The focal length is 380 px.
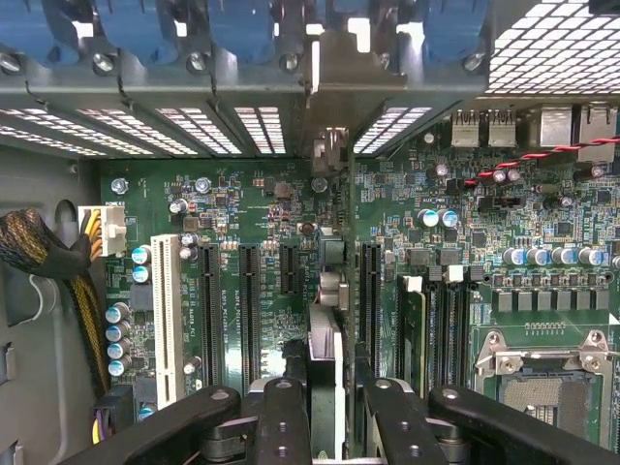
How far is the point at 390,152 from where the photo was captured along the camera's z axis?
18.3 centimetres

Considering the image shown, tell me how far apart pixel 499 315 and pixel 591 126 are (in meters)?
0.100

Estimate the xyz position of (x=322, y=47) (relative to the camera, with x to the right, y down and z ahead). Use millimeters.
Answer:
(3, -42, 84)

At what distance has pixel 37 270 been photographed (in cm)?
12.9

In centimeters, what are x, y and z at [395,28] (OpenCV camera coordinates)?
(1.9, -4.6, 8.3)

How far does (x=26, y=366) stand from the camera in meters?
0.149

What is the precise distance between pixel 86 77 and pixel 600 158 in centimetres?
19.8

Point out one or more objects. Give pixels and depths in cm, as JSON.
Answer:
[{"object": "gpu", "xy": [326, 359], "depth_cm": 12.1}, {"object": "processor socket", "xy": [547, 388], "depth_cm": 20.3}]

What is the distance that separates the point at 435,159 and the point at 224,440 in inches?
6.30

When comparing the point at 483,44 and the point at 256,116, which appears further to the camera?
the point at 256,116

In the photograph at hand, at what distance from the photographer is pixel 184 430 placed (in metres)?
0.086

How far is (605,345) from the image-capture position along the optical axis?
20.3 centimetres

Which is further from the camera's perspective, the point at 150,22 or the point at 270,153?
the point at 270,153

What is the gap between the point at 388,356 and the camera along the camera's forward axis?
7.89 inches

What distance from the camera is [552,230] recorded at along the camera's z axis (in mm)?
199

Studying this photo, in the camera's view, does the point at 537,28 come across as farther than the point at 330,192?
No

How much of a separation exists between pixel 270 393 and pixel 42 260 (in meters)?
0.091

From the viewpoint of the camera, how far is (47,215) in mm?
162
